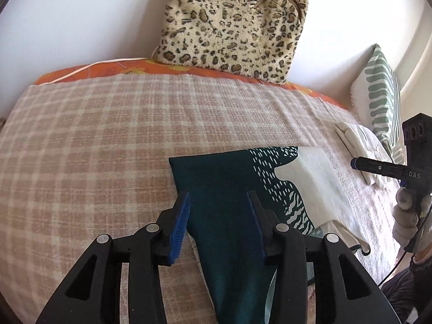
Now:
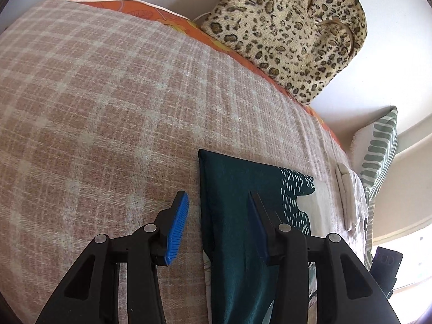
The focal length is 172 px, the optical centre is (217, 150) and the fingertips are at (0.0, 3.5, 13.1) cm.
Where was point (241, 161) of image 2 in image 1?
[208, 155]
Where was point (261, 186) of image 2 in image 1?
[232, 170]
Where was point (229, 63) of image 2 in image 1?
[188, 80]
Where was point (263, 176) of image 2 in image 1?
[233, 161]
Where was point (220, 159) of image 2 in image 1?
[185, 160]
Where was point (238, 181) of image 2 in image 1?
[206, 172]
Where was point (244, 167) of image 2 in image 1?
[210, 159]
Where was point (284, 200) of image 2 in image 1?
[260, 176]
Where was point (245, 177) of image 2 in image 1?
[213, 168]
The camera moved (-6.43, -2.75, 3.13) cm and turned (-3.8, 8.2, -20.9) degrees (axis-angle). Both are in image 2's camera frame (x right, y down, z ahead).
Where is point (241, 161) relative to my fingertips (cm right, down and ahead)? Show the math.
Match in image 1: (208, 155)
Lens distortion: small
With the camera's turn undone = (208, 155) rotated by (3.8, -8.2, 20.9) degrees = (184, 136)
Disparity in x = 184 - 241 = -57 px
Pixels from centre = 184 - 217 = -33 px
Depth = (focal length * move right - pixels from centre * move ahead) / disparity = (172 * (-6.43) - (-33) * 3.13) / (-57) = (-1105.96 - (-103.29)) / (-57) = -1002.67 / (-57) = 17.6 cm
Right of the camera = (x - centre x) * depth / focal length = (241 - 217) * 17.6 / 172 = 2.5 cm
Down from the camera = (y - centre y) * depth / focal length = (161 - 150) * 17.6 / 172 = 1.1 cm
From the fingertips = (right, down, depth) - fingertips = (2.5, 1.1, 17.6) - (0.0, 3.5, 13.1) = (2.5, -2.4, 4.5) cm
If I closed now, would that point be between the fingertips? no
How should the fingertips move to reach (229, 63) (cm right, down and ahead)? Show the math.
Match in image 1: (188, 80)
Lens distortion: small
With the camera's turn undone = (188, 80) rotated by (3.8, -8.2, 20.9) degrees = (192, 54)
Disparity in x = 192 - 229 = -37 px
Pixels from centre = 192 - 217 = -25 px
Depth = (focal length * move right - pixels from centre * move ahead) / disparity = (172 * (-6.43) - (-25) * 3.13) / (-37) = (-1105.96 - (-78.25)) / (-37) = -1027.71 / (-37) = 27.8 cm
Right of the camera ~ 2.1 cm
Down from the camera ~ -15.5 cm
From the fingertips = (right, down, depth) - fingertips = (2.1, -15.5, 27.8) - (0.0, 3.5, 13.1) = (2.1, -19.0, 14.7) cm
If I closed now, would that point be between the fingertips? no
